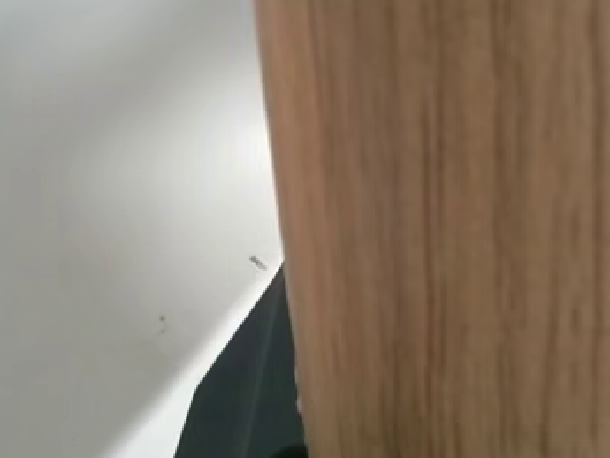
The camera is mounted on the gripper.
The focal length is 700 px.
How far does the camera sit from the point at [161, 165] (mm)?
222

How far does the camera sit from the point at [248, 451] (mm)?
66

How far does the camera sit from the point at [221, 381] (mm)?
74

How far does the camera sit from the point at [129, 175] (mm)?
212

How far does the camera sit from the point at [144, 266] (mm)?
203

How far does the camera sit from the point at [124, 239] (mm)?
203

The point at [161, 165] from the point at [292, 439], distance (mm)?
165

